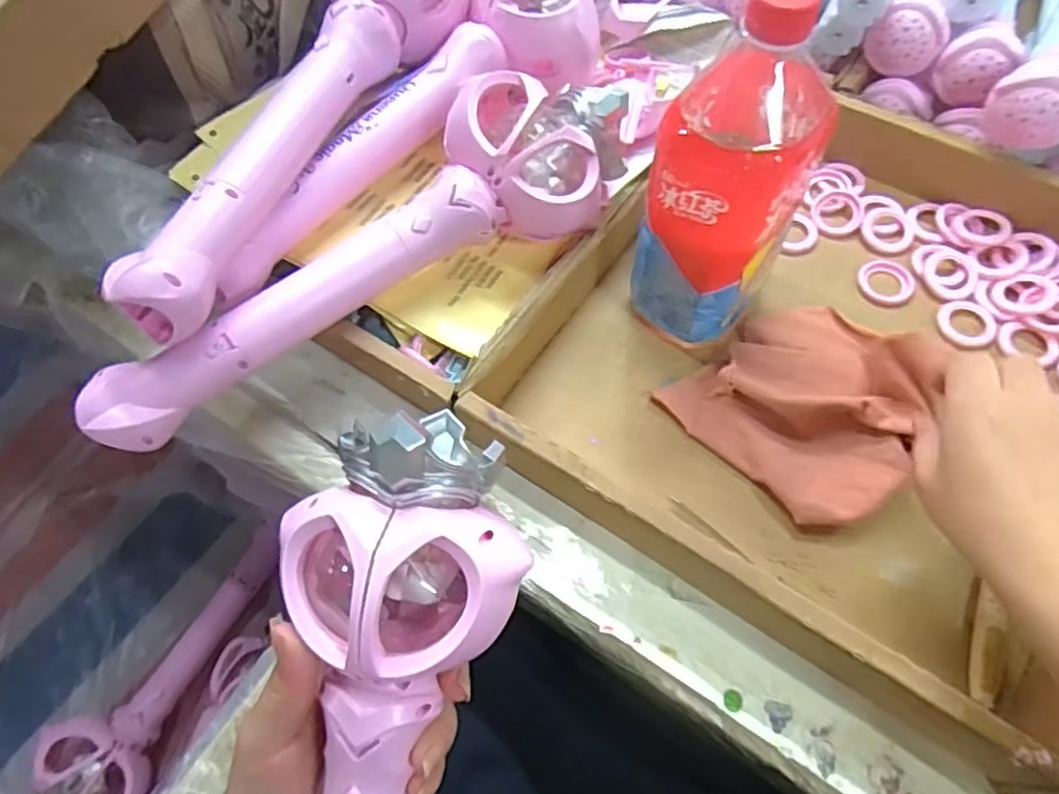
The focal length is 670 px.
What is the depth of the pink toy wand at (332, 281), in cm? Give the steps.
Opposite edges: (81, 391), (627, 110)
Physical span ≈ 37.4 cm
Span in pixels = sqrt((627 - 81)^2 + (391 - 110)^2) = 614 px
Distance from the camera = focal length * physical span / span in pixels = 670 * 37.4 / 614 = 40.8 cm
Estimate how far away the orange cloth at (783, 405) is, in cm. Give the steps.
Opposite edges: (742, 327), (911, 471)
Physical span ≈ 13.7 cm
Span in pixels = sqrt((911 - 742)^2 + (471 - 327)^2) = 222 px
Distance from the camera = focal length * physical span / span in pixels = 670 * 13.7 / 222 = 41.3 cm
